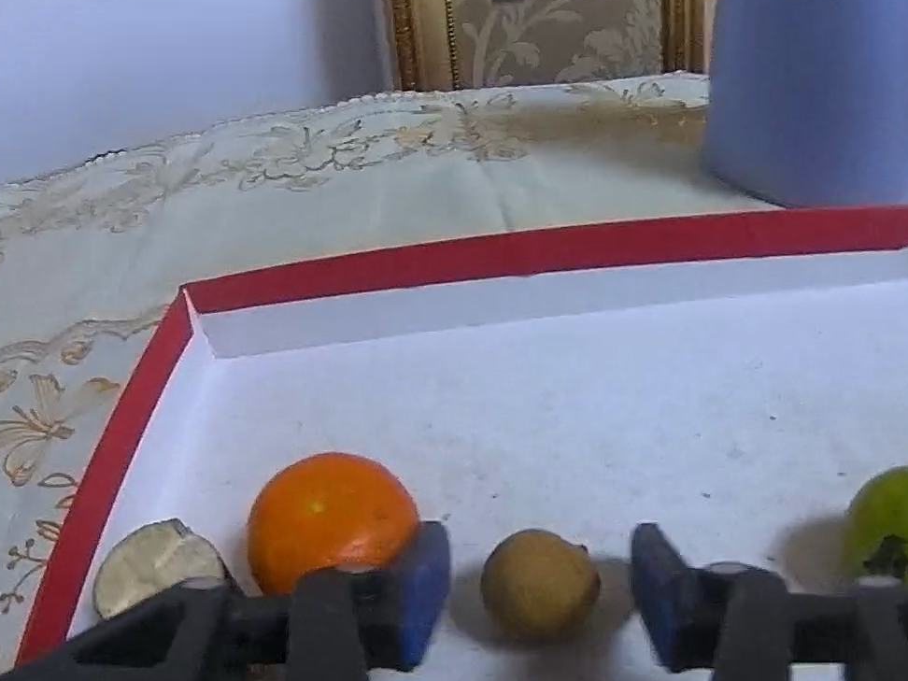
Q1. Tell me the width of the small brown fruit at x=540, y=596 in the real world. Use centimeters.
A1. Just about 2.6cm.

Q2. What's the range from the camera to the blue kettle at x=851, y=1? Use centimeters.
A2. Roughly 27.1cm.

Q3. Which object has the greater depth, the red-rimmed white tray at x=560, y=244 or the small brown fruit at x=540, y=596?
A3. That would be the red-rimmed white tray.

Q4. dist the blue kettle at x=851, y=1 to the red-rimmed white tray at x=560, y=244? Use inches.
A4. 7.5in or so.

